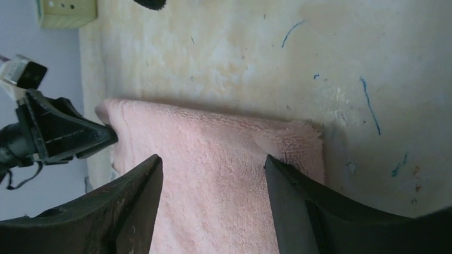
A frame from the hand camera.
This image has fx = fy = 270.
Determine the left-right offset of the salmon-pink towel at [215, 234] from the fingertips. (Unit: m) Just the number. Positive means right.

-0.002

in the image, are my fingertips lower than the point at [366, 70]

yes

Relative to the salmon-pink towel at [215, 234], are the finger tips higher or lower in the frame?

higher

